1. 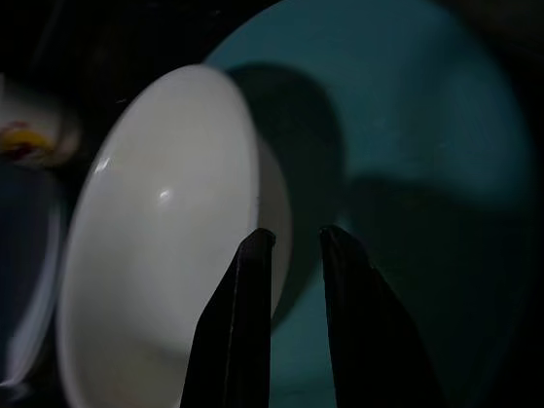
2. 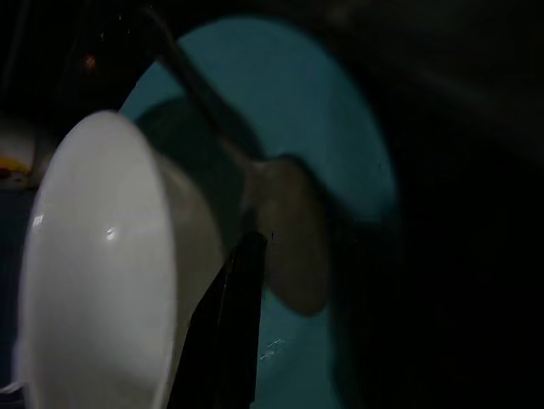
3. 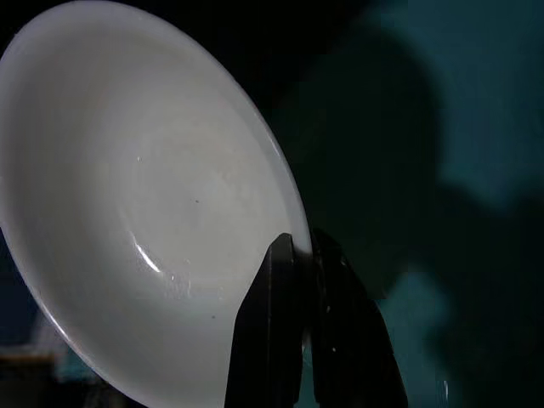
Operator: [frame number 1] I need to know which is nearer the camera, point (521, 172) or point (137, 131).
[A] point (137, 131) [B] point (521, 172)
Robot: [B] point (521, 172)
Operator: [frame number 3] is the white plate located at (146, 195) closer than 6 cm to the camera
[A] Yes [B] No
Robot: [B] No
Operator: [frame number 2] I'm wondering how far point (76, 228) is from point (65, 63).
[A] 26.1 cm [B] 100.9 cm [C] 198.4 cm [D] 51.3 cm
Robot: [A] 26.1 cm
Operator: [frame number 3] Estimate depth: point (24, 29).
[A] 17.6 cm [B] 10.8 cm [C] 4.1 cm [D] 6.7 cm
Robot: [B] 10.8 cm
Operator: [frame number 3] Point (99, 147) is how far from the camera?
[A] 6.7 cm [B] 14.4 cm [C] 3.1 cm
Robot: [B] 14.4 cm
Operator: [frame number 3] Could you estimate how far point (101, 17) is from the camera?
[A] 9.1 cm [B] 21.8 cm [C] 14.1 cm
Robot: [A] 9.1 cm
